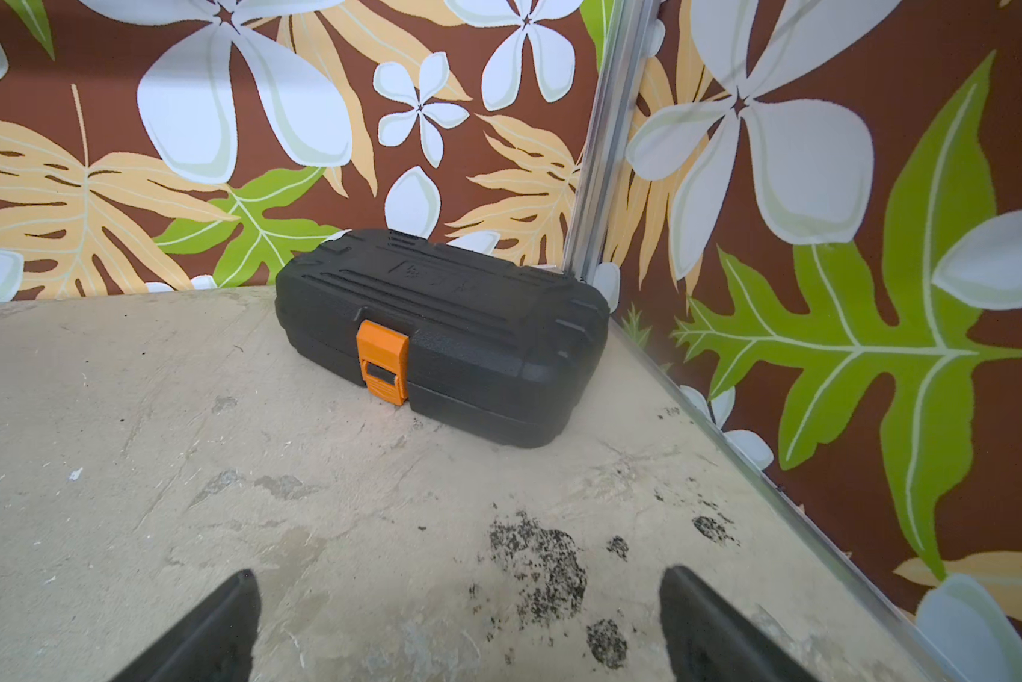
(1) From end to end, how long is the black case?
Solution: 237mm
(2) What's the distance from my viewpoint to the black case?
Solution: 253mm
